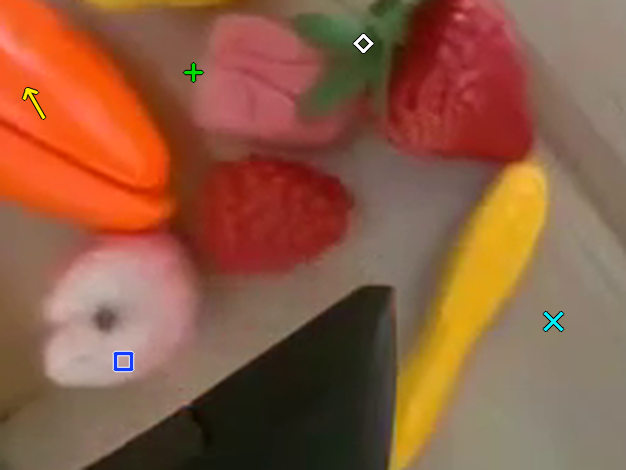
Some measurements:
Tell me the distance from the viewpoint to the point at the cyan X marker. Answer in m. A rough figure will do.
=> 0.18
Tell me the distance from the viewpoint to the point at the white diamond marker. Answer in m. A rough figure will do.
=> 0.17
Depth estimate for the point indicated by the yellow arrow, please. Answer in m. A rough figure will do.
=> 0.17
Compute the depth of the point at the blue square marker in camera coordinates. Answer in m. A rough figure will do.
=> 0.18
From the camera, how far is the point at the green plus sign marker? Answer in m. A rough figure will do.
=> 0.20
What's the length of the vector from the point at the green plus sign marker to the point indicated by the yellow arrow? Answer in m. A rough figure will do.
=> 0.04
